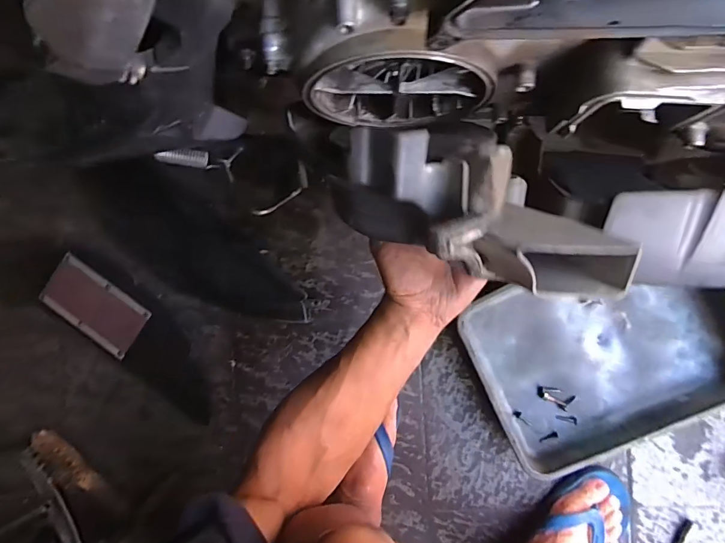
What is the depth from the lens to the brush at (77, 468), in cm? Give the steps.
Edge pixels: (37, 431), (118, 514)
Actual size across the line of sight ≈ 18.5 cm
Size in the image = √((118 - 37)² + (514 - 431)²) = 116 px
Focal length ≈ 420 px
Depth = focal length · actual size / size in the image = 420 · 18.5 / 116 = 67.0 cm
